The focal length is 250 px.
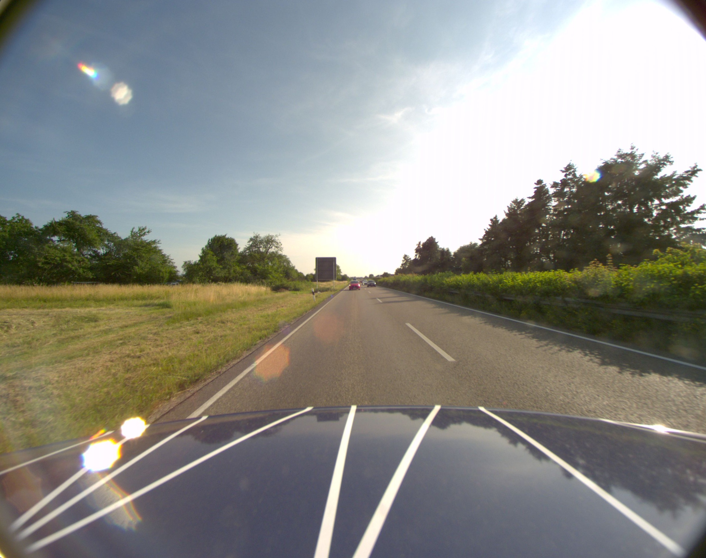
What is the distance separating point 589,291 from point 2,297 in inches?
1353

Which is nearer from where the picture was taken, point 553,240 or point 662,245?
point 662,245

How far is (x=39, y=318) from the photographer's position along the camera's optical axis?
38.3ft

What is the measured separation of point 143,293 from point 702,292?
28.0 meters

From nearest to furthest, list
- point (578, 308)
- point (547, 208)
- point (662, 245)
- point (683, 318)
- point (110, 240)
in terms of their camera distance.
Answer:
point (683, 318) → point (578, 308) → point (662, 245) → point (547, 208) → point (110, 240)

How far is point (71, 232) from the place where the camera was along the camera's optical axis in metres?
40.6

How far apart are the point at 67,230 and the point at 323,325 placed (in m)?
53.6

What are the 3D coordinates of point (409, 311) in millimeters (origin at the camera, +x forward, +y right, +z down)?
(12414, 2757, 1470)

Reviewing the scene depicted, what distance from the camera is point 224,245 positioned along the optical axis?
36862 mm

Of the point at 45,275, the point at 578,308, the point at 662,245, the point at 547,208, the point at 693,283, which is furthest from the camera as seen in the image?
the point at 547,208

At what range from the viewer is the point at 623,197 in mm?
26399

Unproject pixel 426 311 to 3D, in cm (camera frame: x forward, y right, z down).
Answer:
(1221, 357, 145)

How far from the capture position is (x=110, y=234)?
1722 inches

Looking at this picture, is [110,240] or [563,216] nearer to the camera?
[563,216]

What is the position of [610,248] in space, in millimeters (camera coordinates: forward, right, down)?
(25364, 26233, -3347)

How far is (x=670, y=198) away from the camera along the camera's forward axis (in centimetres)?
2491

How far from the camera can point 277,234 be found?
5020 cm

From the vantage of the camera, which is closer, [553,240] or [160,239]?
[553,240]

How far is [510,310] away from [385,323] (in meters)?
5.31

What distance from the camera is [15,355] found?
689cm

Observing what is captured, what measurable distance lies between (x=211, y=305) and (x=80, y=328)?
5.02 metres

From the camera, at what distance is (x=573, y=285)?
7.51m

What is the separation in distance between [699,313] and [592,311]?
228 cm
